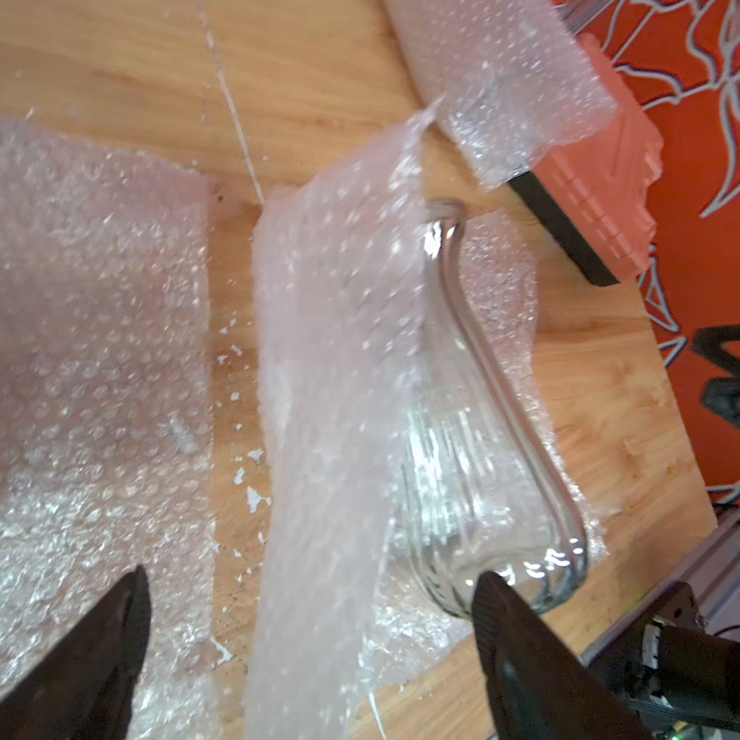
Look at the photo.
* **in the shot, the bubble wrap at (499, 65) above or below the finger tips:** above
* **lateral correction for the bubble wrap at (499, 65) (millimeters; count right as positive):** +149
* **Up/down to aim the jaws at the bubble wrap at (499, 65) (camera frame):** up
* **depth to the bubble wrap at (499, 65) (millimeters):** 334
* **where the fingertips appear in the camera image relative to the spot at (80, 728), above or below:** above
